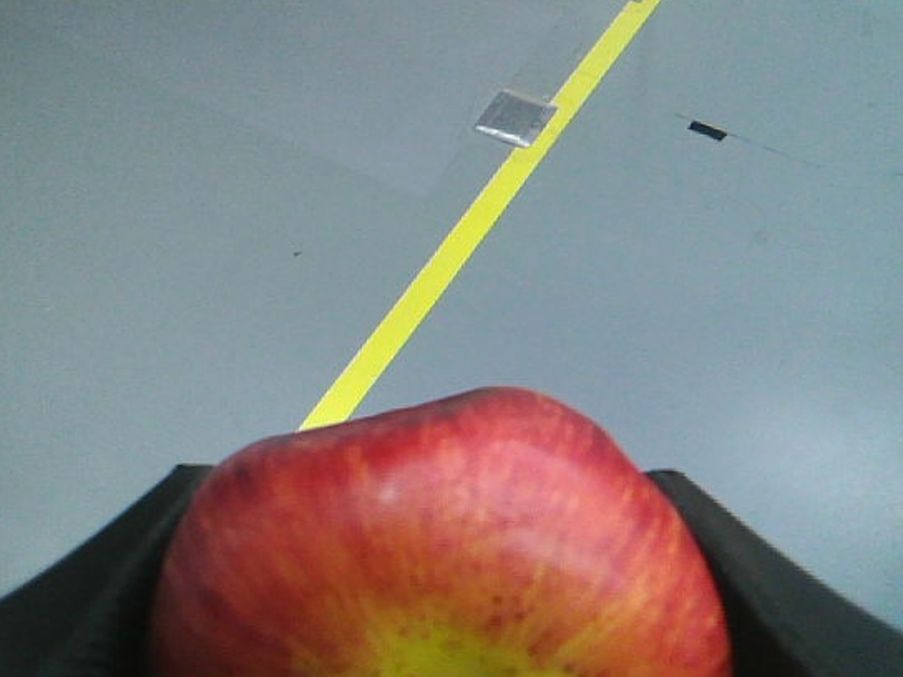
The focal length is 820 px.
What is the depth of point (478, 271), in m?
1.366
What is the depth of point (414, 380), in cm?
126.9
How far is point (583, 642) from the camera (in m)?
0.087
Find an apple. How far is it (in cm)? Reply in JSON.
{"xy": [455, 571], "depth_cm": 8.7}
